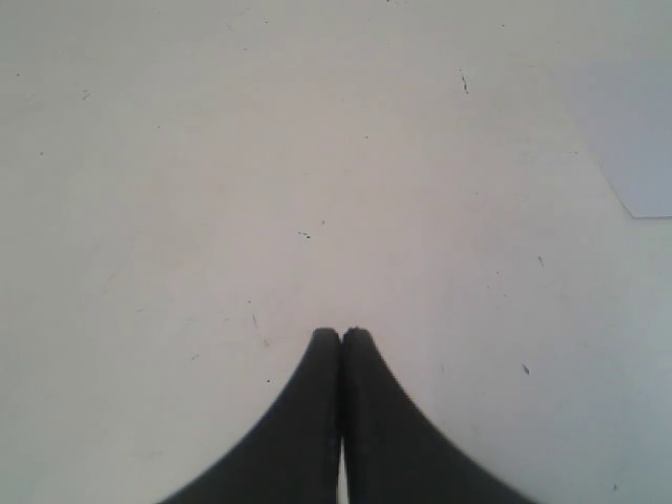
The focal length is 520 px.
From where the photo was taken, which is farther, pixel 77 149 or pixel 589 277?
pixel 77 149

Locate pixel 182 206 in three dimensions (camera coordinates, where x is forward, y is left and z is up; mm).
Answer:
(339, 100, 15)

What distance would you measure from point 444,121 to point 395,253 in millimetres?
154

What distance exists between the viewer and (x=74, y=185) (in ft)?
1.17

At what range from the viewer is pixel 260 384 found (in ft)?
0.81

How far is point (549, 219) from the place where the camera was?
32.7cm

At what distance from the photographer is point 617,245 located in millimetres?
311

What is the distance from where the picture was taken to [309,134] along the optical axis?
0.40 meters

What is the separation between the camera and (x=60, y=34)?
54.3 centimetres

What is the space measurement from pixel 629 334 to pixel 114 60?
18.79 inches

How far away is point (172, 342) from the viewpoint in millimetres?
263

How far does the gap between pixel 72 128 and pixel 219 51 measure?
6.56 inches

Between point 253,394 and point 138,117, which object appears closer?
point 253,394

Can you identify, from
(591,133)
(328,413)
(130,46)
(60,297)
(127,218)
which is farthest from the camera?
(130,46)

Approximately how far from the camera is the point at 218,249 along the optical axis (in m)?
0.31

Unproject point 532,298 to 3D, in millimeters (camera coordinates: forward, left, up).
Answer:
(281, -107, -38)

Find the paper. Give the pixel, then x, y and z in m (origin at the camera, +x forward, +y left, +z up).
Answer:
(635, 147), at (0.375, -0.217, 0.058)

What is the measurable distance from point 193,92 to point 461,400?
34.1 cm
